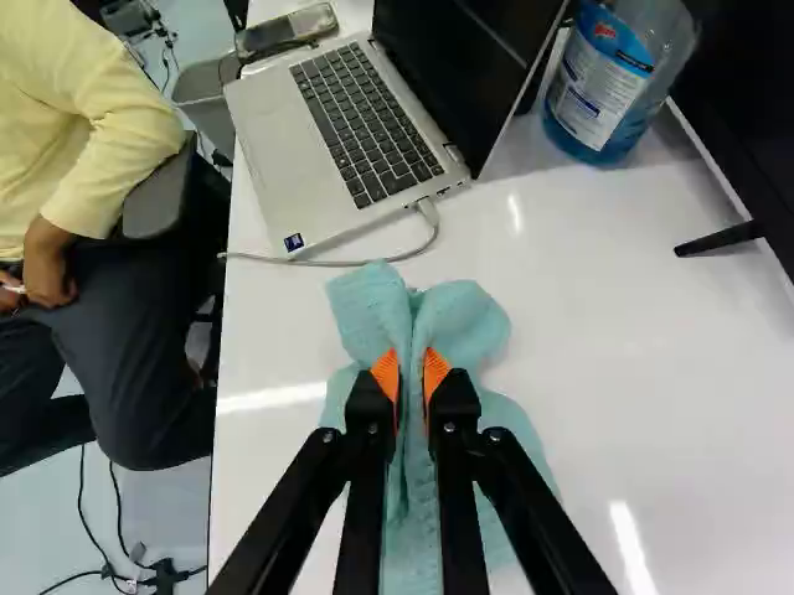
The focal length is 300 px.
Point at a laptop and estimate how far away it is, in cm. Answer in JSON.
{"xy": [276, 145], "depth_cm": 35.9}
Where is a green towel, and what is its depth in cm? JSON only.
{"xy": [467, 321], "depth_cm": 22.5}
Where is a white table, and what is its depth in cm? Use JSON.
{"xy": [645, 360], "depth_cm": 24.7}
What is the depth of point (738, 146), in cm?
24.4
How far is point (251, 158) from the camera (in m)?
0.35
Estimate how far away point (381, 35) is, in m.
0.41
